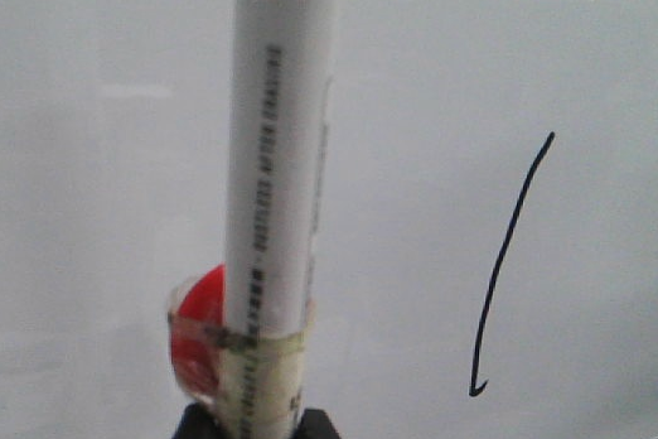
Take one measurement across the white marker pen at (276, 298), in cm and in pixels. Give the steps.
True span ≈ 1.3 cm
Edge pixels: (224, 295), (307, 301)
Span in the image = √((307 - 224)² + (301 - 295)²) = 83 px
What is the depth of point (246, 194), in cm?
9.0
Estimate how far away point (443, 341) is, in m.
0.23
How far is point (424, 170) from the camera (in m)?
0.20
